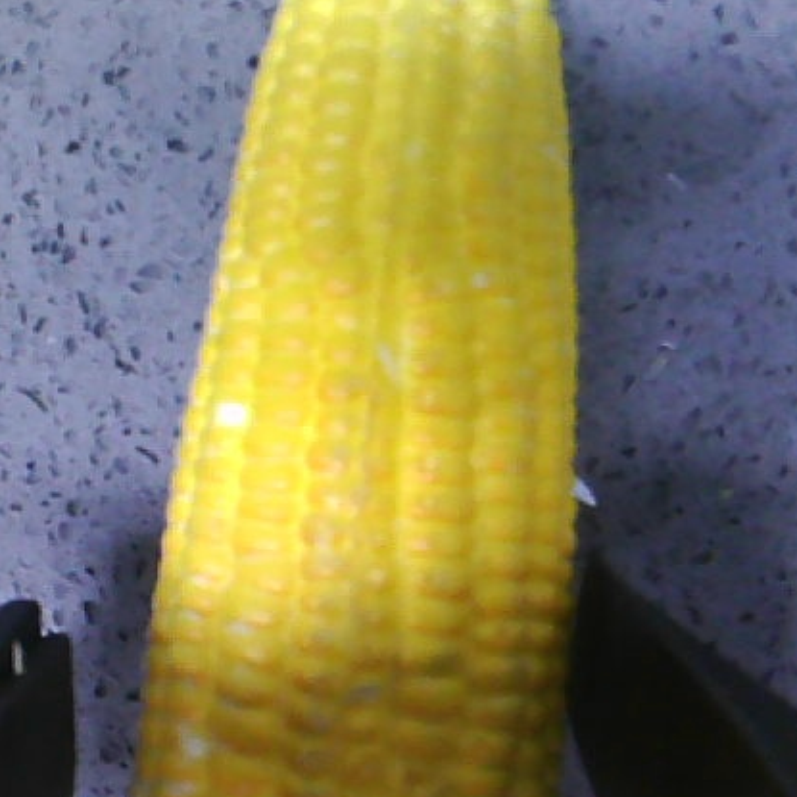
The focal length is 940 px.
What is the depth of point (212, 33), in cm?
15.0
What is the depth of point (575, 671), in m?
0.114
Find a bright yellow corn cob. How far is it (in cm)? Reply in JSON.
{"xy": [352, 724], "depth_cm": 9.9}
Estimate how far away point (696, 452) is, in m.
0.147
